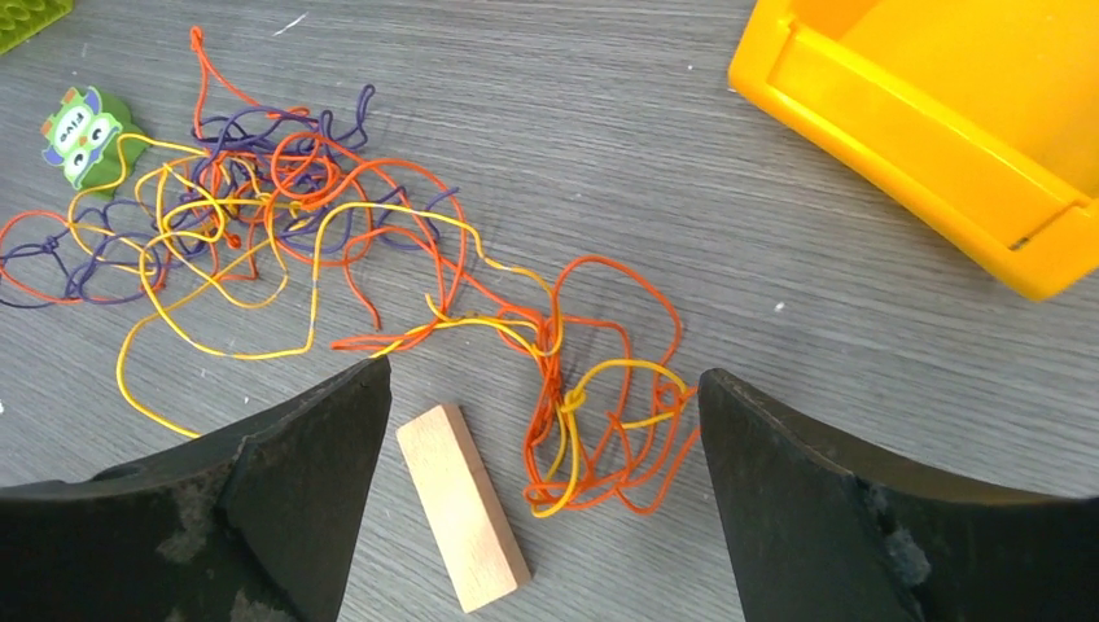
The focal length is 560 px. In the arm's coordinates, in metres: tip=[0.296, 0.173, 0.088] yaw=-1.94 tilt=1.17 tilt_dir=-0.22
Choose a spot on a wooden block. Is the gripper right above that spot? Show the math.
Wooden block: pixel (478, 547)
Going straight down, the gripper lands at: (609, 403)
Gap right in the picture ≈ -0.049 m
Gap up in the picture ≈ -0.052 m
Picture right, in the arm's axes = (cos(yaw), sin(yaw)) = (cos(-1.94), sin(-1.94)) = (-0.361, -0.933)
Picture up, in the arm's axes = (-sin(yaw), cos(yaw)) = (0.933, -0.361)
Move = gap right × picture right + gap up × picture up = -0.049 × (-0.361, -0.933) + (-0.052) × (0.933, -0.361) = (-0.031, 0.064) m
Goal = tip + move = (0.296, 0.173) + (-0.031, 0.064) = (0.265, 0.237) m
Distance to move = √((-0.031)² + 0.064²) = 0.071 m
Lined up (within 0.02 m)? 0.071 ≥ 0.02, so no
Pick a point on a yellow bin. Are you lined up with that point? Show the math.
Yellow bin: pixel (967, 145)
Going straight down, the gripper lands at: (609, 403)
Gap right in the picture ≈ 0.115 m
Gap up in the picture ≈ 0.063 m
Picture right, in the arm's axes = (cos(yaw), sin(yaw)) = (cos(-1.94), sin(-1.94)) = (-0.361, -0.933)
Picture up, in the arm's axes = (-sin(yaw), cos(yaw)) = (0.933, -0.361)
Move = gap right × picture right + gap up × picture up = 0.115 × (-0.361, -0.933) + 0.063 × (0.933, -0.361) = (0.017, -0.130) m
Goal = tip + move = (0.296, 0.173) + (0.017, -0.130) = (0.313, 0.043) m
Distance to move = √(0.017² + (-0.130)²) = 0.131 m
Lined up (within 0.02 m)? 0.131 ≥ 0.02, so no
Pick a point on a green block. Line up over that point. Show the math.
Green block: pixel (82, 130)
Going straight down, the gripper lands at: (609, 403)
Gap right in the picture ≈ -0.317 m
Gap up in the picture ≈ 0.172 m
Picture right, in the arm's axes = (cos(yaw), sin(yaw)) = (cos(-1.94), sin(-1.94)) = (-0.361, -0.933)
Picture up, in the arm's axes = (-sin(yaw), cos(yaw)) = (0.933, -0.361)
Move = gap right × picture right + gap up × picture up = -0.317 × (-0.361, -0.933) + 0.172 × (0.933, -0.361) = (0.275, 0.234) m
Goal = tip + move = (0.296, 0.173) + (0.275, 0.234) = (0.571, 0.407) m
Distance to move = √(0.275² + 0.234²) = 0.361 m
Lined up before the move (within 0.02 m)? 0.361 ≥ 0.02, so no
